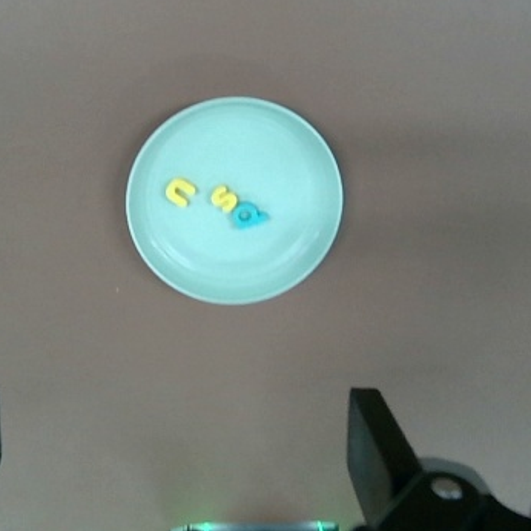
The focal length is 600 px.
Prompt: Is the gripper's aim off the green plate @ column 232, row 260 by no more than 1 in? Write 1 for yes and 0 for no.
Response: 0

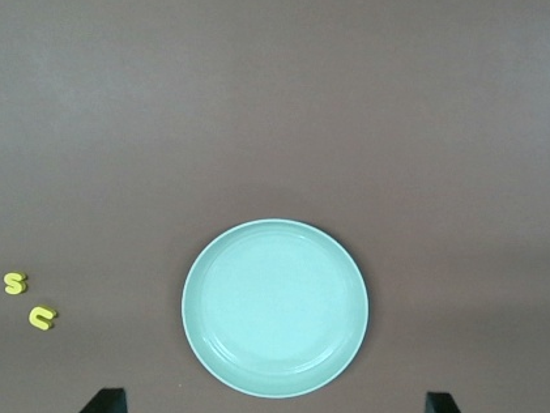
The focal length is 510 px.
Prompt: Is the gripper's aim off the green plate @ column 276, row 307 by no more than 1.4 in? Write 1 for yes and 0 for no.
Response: 0

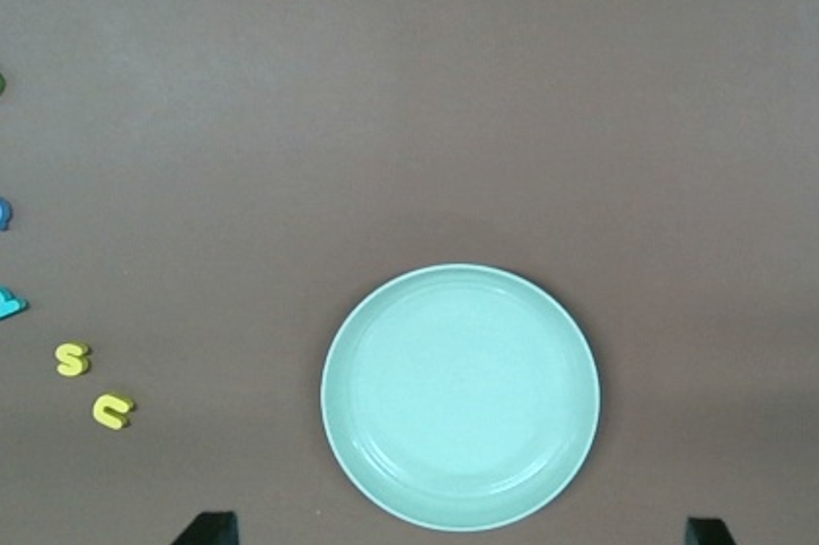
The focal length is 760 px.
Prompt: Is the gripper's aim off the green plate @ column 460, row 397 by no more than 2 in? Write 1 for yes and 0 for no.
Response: 0

